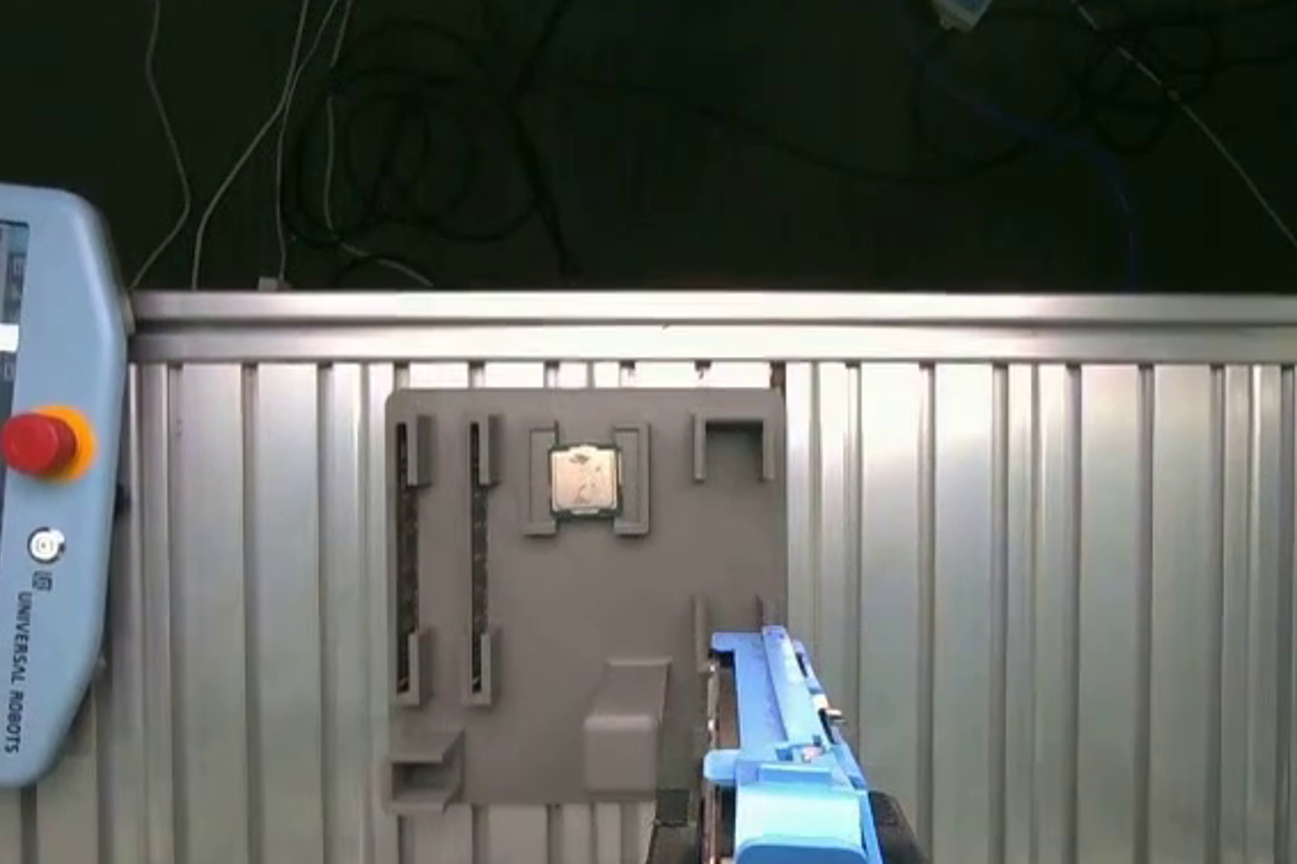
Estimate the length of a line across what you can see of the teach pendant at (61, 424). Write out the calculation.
True size ≈ 27.6 cm
Edge pixels: (61, 191), (61, 748)
Size in the image = 748 - 191 = 557 px
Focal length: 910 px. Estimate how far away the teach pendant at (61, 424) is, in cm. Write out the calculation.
Depth = focal length × true size / size in the image = 910 × 27.6 / 557 = 45.1 cm
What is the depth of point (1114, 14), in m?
1.319
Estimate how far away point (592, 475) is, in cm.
46.0
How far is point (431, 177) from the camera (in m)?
1.302
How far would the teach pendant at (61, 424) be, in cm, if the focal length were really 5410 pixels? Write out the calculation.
Depth = focal length × true size / size in the image = 5410 × 27.6 / 557 = 268.1 cm
